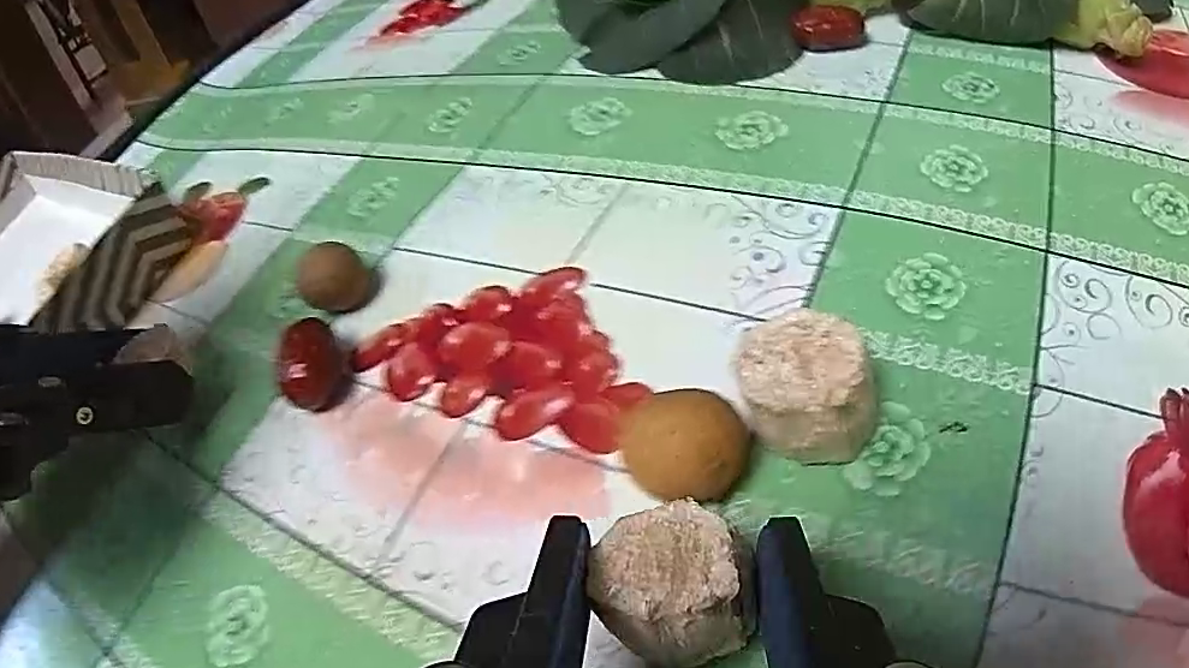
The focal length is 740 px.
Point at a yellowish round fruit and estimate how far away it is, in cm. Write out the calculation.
Pixel: (685, 445)
Opposite edges: (618, 443), (753, 447)
Apparent size = sqrt((753 - 618)**2 + (447 - 443)**2) = 135 px
Physical size ~ 2.7 cm
Depth = focal length * physical size / apparent size = 740 * 2.7 / 135 = 14.8 cm
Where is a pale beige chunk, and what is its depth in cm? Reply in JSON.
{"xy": [673, 583], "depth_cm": 11.0}
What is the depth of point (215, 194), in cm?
29.5
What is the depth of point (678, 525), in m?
0.116
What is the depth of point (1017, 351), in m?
0.160
